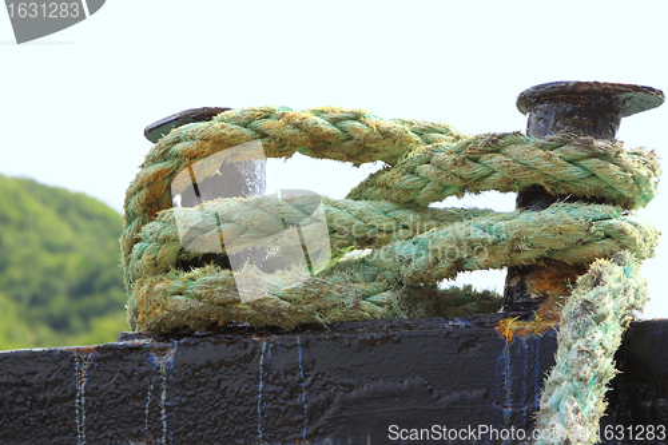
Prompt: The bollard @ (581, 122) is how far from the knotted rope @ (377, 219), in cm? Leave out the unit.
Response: 27

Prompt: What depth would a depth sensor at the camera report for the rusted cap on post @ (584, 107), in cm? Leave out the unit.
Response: 109

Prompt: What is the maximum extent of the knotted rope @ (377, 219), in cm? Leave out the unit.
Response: 64

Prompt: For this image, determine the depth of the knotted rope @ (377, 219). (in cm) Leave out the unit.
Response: 114

